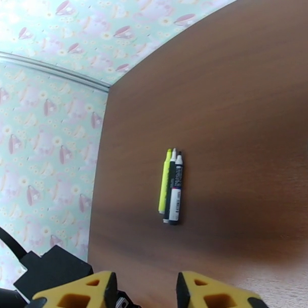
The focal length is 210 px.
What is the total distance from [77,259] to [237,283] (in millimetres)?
246

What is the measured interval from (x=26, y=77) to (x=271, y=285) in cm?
88.2

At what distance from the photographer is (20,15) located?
41.5 centimetres

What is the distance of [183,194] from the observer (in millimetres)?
372

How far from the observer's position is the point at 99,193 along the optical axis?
65.5 centimetres

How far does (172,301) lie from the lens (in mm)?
318

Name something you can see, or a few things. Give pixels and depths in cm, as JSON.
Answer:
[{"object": "table", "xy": [259, 76], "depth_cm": 29.2}]

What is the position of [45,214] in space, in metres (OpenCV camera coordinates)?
(-0.371, 0.201, 0.641)

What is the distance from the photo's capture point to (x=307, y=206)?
19.8 centimetres

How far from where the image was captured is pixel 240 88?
0.320 metres

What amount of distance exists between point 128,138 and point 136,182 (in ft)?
0.461

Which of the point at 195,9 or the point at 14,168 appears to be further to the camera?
the point at 14,168

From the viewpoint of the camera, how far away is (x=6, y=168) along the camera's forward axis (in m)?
0.576

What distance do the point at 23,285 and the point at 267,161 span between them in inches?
11.48

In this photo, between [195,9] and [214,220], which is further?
[195,9]

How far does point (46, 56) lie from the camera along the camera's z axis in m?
0.631

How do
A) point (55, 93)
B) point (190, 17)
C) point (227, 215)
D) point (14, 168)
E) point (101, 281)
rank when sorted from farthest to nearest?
point (55, 93)
point (14, 168)
point (190, 17)
point (227, 215)
point (101, 281)

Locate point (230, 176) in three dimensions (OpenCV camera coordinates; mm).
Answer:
(114, 33, 304)
